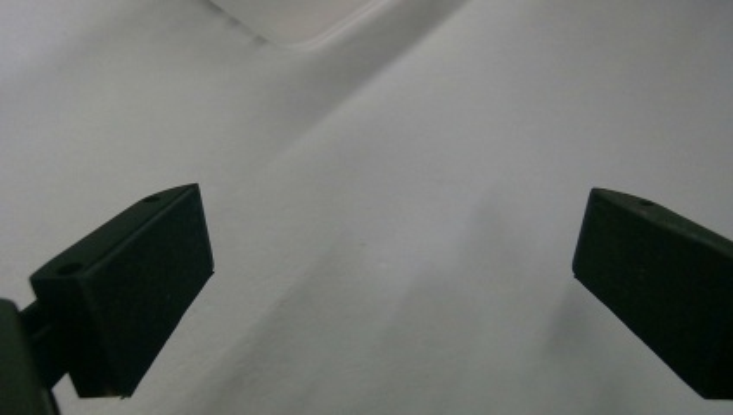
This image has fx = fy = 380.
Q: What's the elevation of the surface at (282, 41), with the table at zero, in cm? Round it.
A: about 0 centimetres
